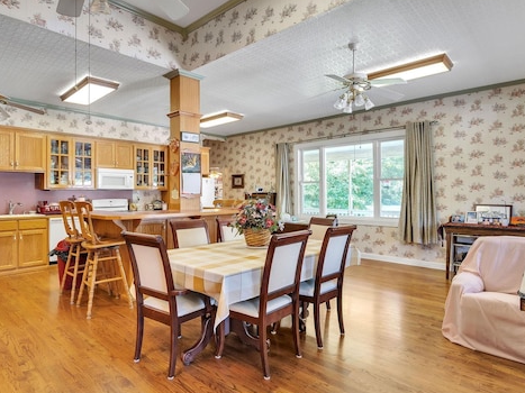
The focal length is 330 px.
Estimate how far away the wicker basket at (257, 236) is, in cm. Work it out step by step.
Edge pixels: (243, 234), (271, 235)
Physical span ≈ 23.6 cm
Span in pixels = √((271 - 243)² + (235 - 234)²) = 28 px
Depth = focal length × physical span / span in pixels = 330 × 23.6 / 28 = 278.1 cm
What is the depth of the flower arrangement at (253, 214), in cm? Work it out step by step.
Edge pixels: (232, 223), (279, 223)
Physical span ≈ 39.4 cm
Span in pixels = 279 - 232 = 47 px
Depth = focal length × physical span / span in pixels = 330 × 39.4 / 47 = 276.6 cm
